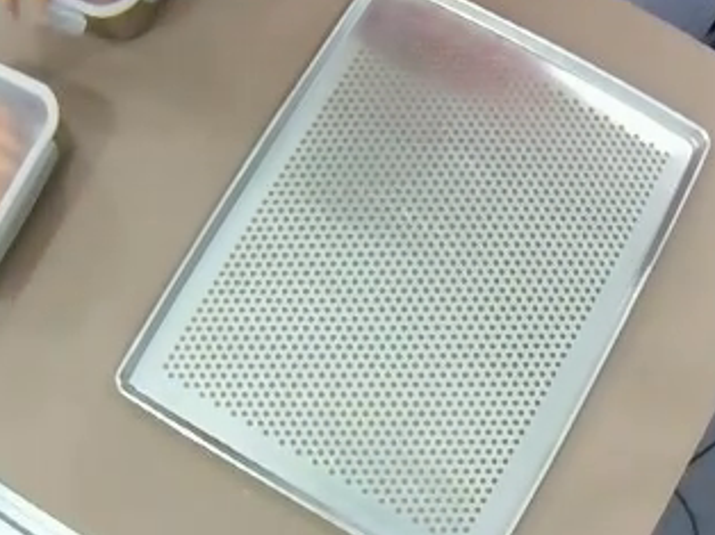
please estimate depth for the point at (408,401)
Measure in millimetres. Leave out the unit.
590
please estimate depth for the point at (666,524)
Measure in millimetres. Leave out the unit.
1425
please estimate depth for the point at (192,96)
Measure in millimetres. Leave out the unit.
653
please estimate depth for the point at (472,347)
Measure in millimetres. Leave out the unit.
598
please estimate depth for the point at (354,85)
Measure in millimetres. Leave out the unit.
649
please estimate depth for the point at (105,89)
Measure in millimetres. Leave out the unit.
658
